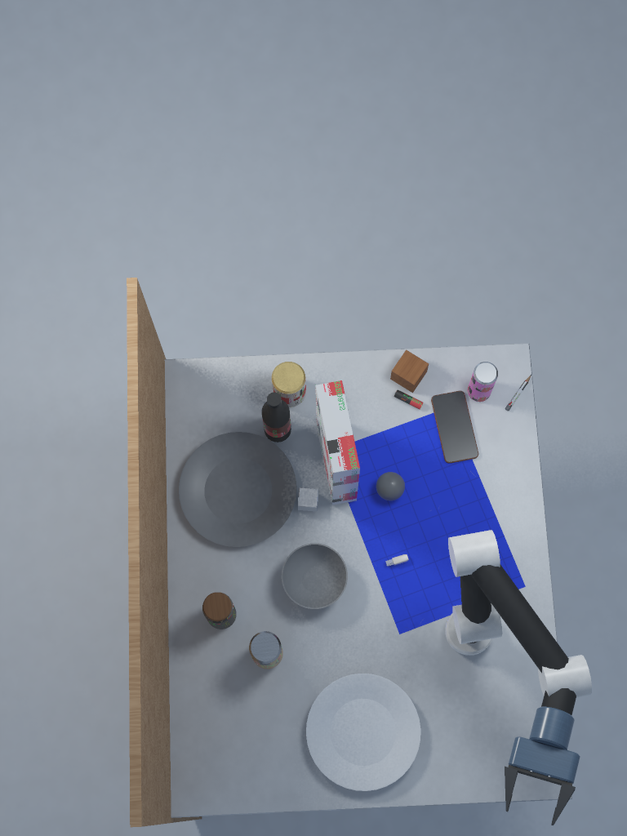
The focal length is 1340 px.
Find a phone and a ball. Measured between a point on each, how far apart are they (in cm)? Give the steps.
Phone: pixel (455, 427), depth ≈ 296.4 cm
Ball: pixel (390, 486), depth ≈ 287.3 cm
Offset in the image plane ≈ 19.4 cm
Depth offset = 296.4 - 287.3 = 9.1 cm
Straight-line distance = √(offset in the image plane² + depth offset²) = √(19.4² + 9.1²) = 21.4 cm
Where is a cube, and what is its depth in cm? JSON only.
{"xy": [308, 499], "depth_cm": 288.8}
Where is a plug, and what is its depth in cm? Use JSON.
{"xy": [397, 560], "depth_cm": 287.6}
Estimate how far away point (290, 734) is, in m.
2.79
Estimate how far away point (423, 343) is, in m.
3.79
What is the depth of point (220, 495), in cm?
293.0
